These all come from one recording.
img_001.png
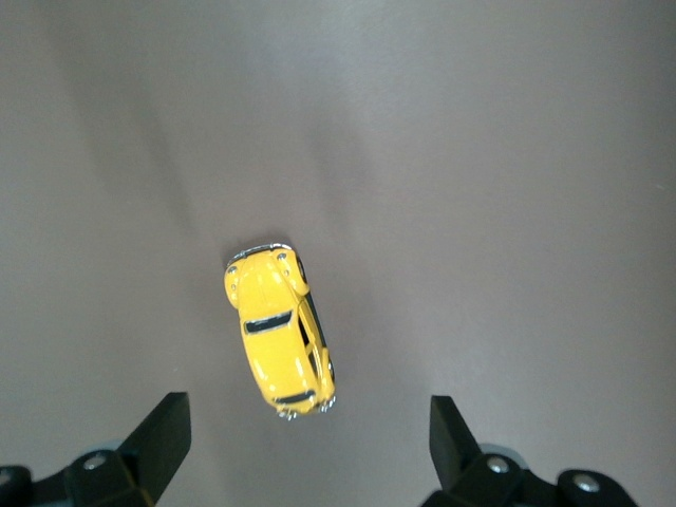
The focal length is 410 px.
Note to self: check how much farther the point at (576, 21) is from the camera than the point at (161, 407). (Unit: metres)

0.095

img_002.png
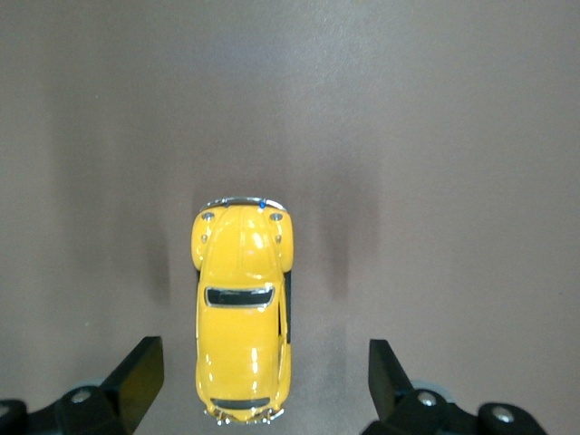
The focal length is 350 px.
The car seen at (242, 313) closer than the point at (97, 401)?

No

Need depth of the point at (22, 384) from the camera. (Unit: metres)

0.178

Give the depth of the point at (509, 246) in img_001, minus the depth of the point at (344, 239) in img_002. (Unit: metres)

0.073

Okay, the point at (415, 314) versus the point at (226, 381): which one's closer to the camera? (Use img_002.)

point at (226, 381)

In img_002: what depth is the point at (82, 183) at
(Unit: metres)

0.170

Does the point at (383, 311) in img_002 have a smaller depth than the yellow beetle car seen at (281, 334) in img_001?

Yes

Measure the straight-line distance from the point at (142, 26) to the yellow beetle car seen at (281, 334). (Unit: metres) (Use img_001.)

0.196

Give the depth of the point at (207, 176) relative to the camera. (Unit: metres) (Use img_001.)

0.250

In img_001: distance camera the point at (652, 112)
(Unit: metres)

0.237

